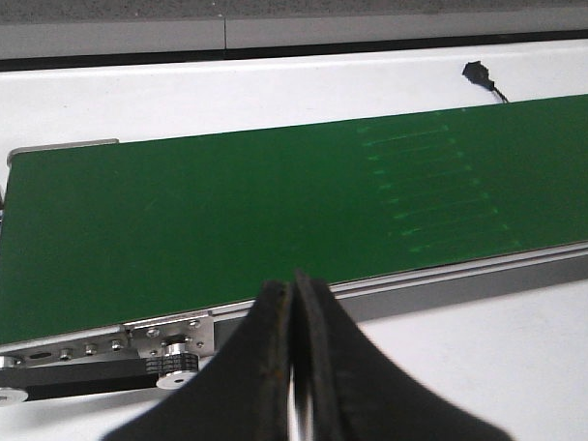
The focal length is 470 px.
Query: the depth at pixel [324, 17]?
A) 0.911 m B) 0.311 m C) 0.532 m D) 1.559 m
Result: C
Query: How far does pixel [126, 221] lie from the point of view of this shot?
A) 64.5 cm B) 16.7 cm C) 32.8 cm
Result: C
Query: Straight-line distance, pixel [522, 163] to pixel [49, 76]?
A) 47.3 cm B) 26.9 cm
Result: A
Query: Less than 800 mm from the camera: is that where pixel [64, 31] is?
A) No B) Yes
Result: B
